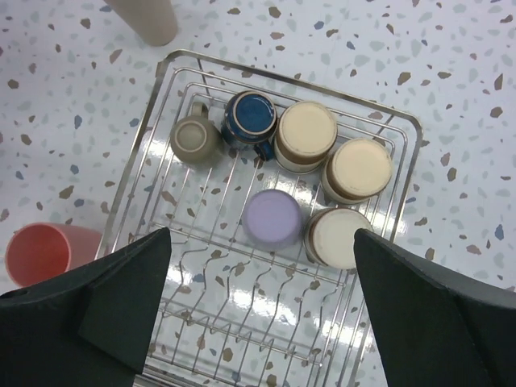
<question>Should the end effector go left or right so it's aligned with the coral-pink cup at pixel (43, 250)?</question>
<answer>With the gripper as reference, the coral-pink cup at pixel (43, 250) sits to the left.</answer>
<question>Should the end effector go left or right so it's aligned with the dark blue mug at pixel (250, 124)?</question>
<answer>With the gripper as reference, the dark blue mug at pixel (250, 124) sits to the left.</answer>
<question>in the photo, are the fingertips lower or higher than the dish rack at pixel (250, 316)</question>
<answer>In the photo, the fingertips appear higher than the dish rack at pixel (250, 316).</answer>
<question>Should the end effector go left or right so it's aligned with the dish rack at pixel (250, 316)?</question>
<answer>With the gripper as reference, the dish rack at pixel (250, 316) sits to the left.</answer>
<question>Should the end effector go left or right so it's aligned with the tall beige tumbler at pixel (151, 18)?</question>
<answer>With the gripper as reference, the tall beige tumbler at pixel (151, 18) sits to the left.</answer>
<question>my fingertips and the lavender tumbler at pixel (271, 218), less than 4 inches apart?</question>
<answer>no</answer>
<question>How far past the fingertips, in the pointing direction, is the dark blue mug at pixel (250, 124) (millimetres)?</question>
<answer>Ignoring sideways offset, the dark blue mug at pixel (250, 124) is ahead of the fingertips along the tool axis by 212 millimetres.</answer>
